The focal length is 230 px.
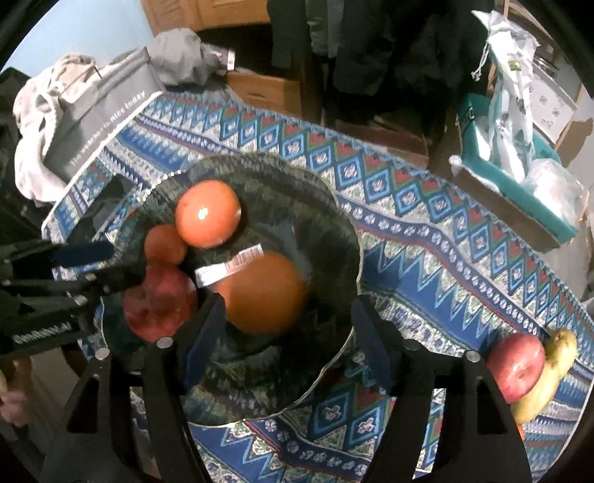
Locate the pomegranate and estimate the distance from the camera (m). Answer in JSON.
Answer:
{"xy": [157, 303], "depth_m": 0.153}

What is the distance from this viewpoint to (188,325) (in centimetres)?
8.3

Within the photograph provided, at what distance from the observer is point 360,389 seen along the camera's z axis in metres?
0.14

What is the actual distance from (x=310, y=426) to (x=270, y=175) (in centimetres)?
23.9

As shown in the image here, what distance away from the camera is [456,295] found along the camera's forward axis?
0.539 feet

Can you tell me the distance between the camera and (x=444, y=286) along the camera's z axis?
164 millimetres

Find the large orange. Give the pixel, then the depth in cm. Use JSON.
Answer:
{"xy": [208, 214], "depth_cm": 19.5}

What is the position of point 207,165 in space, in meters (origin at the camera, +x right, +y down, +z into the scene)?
(-0.089, -0.083, 0.236)

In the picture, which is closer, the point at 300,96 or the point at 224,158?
the point at 224,158

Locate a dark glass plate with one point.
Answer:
(326,223)

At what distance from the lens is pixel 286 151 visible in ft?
0.84

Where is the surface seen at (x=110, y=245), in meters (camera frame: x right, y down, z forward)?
(-0.152, 0.004, 0.154)

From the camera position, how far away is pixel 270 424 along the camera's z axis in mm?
140

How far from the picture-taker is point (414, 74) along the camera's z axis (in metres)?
0.34

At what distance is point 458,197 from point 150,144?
449mm

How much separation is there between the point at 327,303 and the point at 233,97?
2.722 ft

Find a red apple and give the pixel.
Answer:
(515,366)

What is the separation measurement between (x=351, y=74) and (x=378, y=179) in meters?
0.28

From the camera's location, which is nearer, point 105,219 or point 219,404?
point 219,404

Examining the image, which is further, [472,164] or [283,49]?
[283,49]

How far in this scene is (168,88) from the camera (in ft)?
1.80

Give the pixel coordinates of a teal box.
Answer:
[519,186]
